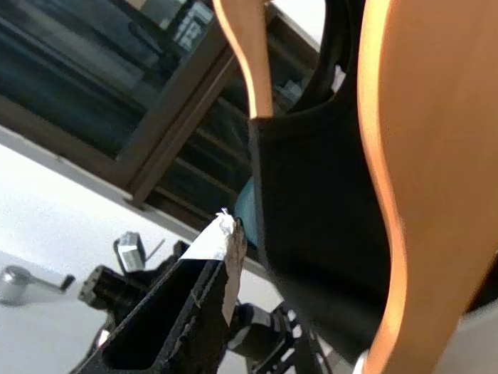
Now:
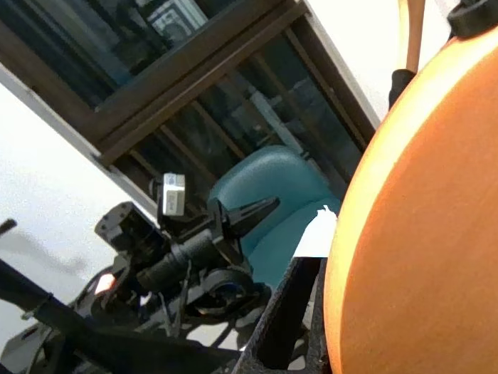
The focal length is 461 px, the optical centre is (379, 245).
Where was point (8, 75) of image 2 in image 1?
[37, 150]
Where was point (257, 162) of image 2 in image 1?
hidden
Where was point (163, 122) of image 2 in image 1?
[176, 154]
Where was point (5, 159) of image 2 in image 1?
[54, 223]
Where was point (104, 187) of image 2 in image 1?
[142, 225]
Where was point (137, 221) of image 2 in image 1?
[109, 282]
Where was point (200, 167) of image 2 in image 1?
[221, 187]
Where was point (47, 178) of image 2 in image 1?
[91, 230]
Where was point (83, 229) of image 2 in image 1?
hidden
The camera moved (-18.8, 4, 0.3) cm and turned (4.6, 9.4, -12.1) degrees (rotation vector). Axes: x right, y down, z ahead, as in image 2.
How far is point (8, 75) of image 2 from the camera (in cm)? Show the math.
Match in image 1: (37, 150)
Lens distortion: small
Corrected for the turn = (37, 150) rotated by (-4.6, -9.4, 12.1) degrees = (-59, 90)
Parallax in x = -59 − 8 = -67 px
Pixels from centre = -59 − 379 = -438 px
Depth = (focal length × move right − pixels from centre × move ahead) / parallax = (461 × (-18.8) − (-438) × 0.3) / (-67) = (-8666.8 − (-131.4)) / (-67) = -8535.4 / (-67) = 127.4 cm
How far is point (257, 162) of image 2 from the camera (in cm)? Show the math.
Match in image 1: hidden, so can't triangulate
Depth by eye ≈ 156.3 cm
